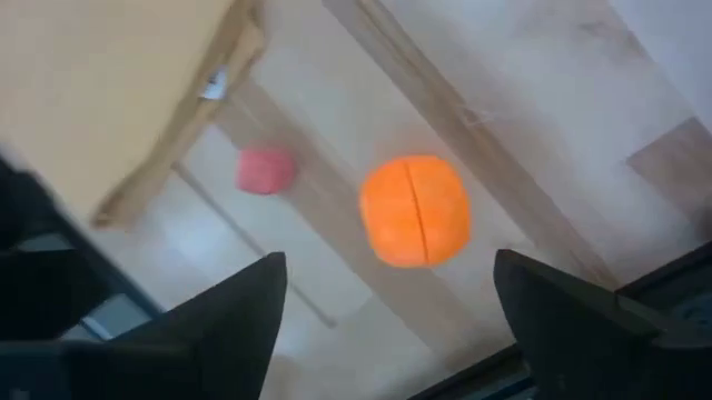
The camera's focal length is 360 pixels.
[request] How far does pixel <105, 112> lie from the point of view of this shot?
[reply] 7.9 in
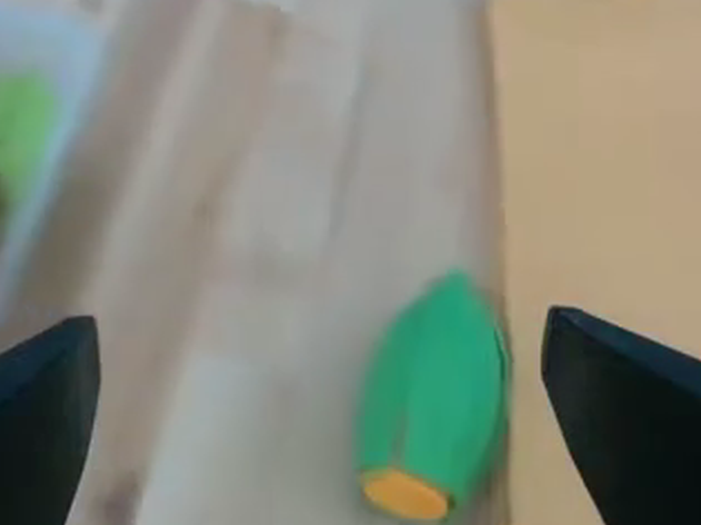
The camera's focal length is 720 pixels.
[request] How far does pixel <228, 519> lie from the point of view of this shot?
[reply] 9.7 in
